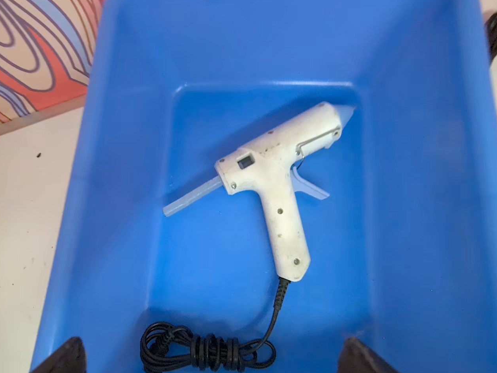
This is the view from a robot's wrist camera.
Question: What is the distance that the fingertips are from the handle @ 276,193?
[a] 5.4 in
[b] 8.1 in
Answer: b

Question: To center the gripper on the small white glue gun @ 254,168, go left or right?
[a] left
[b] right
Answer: b

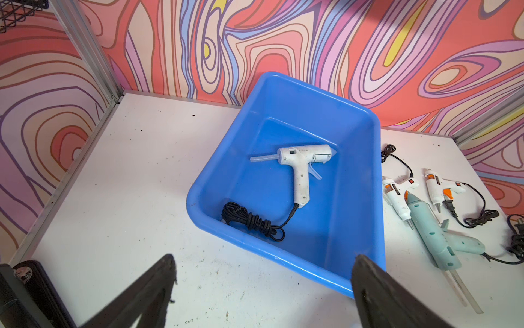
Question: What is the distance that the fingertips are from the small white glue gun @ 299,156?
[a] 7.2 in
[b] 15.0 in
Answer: b

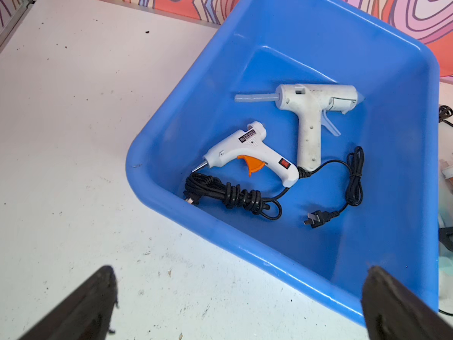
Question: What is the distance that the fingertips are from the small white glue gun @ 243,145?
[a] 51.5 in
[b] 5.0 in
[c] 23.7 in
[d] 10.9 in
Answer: d

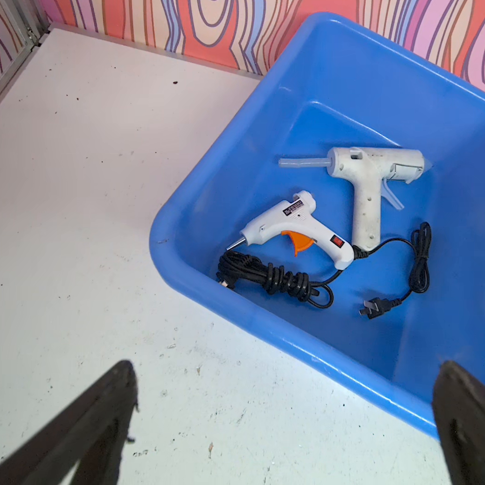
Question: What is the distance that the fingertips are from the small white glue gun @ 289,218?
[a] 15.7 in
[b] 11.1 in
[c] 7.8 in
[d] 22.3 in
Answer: b

